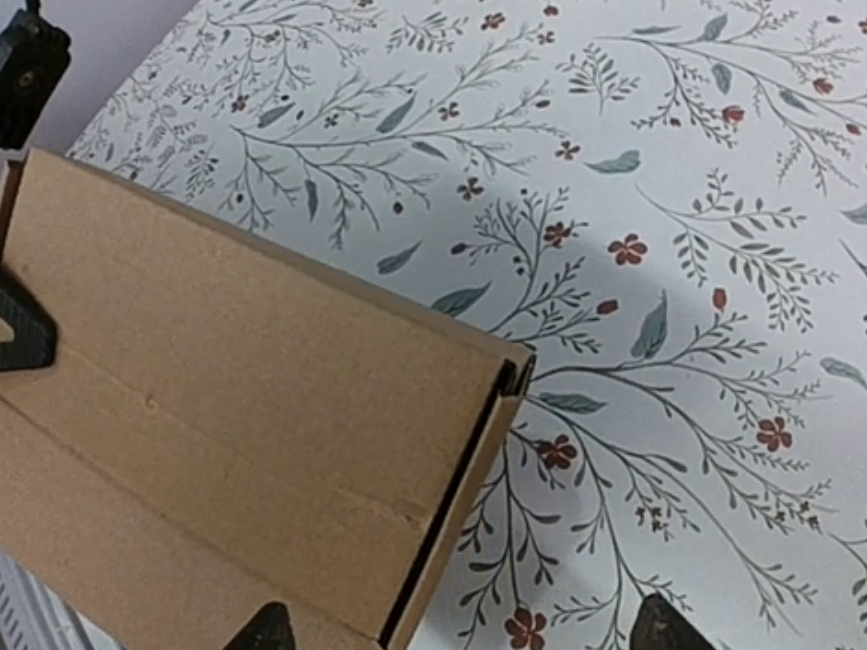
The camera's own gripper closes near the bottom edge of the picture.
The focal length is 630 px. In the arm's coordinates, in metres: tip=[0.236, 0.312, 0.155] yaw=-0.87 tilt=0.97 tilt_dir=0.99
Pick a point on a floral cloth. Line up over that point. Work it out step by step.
Floral cloth: pixel (691, 127)
Where the gripper would land: (616, 609)
Gap right in the image ≈ 0.068 m
Gap up in the image ≈ 0.215 m
Image right, in the arm's axes = (cos(yaw), sin(yaw)) = (cos(-0.87), sin(-0.87)) = (0.645, -0.764)
Image up, in the arm's axes = (-sin(yaw), cos(yaw)) = (0.764, 0.645)
Move = gap right × image right + gap up × image up = 0.068 × (0.645, -0.764) + 0.215 × (0.764, 0.645) = (0.208, 0.087) m
Target = tip + move = (0.236, 0.312) + (0.208, 0.087) = (0.444, 0.399) m
Distance to move = √(0.208² + 0.087²) = 0.225 m
Lined up already (within 0.02 m)? 0.225 ≥ 0.02, so no
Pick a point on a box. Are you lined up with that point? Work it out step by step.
Box: pixel (253, 429)
Where the gripper would land: (616, 609)
Gap right in the image ≈ -0.071 m
Gap up in the image ≈ 0.051 m
Image right, in the arm's axes = (cos(yaw), sin(yaw)) = (cos(-0.87), sin(-0.87)) = (0.645, -0.764)
Image up, in the arm's axes = (-sin(yaw), cos(yaw)) = (0.764, 0.645)
Move = gap right × image right + gap up × image up = -0.071 × (0.645, -0.764) + 0.051 × (0.764, 0.645) = (-0.007, 0.087) m
Target = tip + move = (0.236, 0.312) + (-0.007, 0.087) = (0.229, 0.399) m
Distance to move = √((-0.007)² + 0.087²) = 0.087 m
Lined up (within 0.02 m)? 0.087 ≥ 0.02, so no
